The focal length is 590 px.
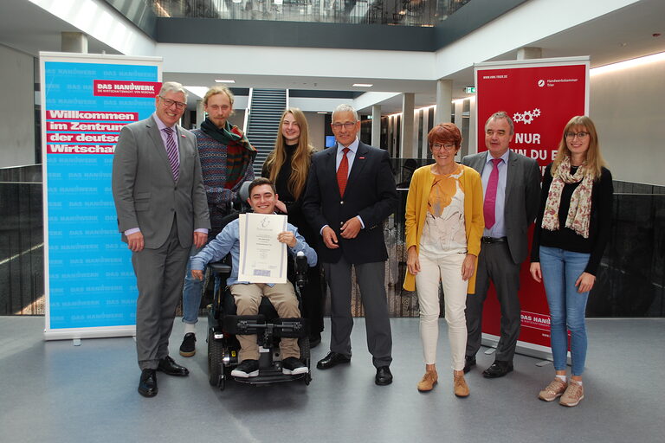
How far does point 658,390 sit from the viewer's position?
394cm

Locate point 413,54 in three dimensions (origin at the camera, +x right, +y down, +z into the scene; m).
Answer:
(2.35, -4.87, 17.23)

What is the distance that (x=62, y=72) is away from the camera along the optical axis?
14.7 ft

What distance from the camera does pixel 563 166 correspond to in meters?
3.63

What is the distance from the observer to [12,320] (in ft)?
17.0

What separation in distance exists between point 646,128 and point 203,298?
1103 centimetres

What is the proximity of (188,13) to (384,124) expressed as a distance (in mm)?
23383

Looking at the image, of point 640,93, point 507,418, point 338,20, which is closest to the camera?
point 507,418

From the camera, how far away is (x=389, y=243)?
23.8 ft

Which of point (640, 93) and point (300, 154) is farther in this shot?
point (640, 93)

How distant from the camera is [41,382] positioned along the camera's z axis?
3.88 metres

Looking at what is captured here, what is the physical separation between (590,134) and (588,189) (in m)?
0.32

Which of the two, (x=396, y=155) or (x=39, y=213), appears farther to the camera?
(x=396, y=155)

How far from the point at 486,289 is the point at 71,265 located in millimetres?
3188

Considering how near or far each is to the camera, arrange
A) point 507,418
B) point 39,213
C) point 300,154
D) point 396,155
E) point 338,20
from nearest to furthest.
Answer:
point 507,418
point 300,154
point 39,213
point 338,20
point 396,155

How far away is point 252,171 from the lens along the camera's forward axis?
4582mm

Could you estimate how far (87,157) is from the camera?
4574 millimetres

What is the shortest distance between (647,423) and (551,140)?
2033 millimetres

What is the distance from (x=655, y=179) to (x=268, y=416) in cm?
1106

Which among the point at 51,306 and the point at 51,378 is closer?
the point at 51,378

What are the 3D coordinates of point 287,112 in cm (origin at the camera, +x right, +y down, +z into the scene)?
(-32, -80, 431)

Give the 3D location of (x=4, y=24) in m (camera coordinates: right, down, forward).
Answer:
(-5.72, -3.44, 10.34)

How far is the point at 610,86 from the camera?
13656 millimetres
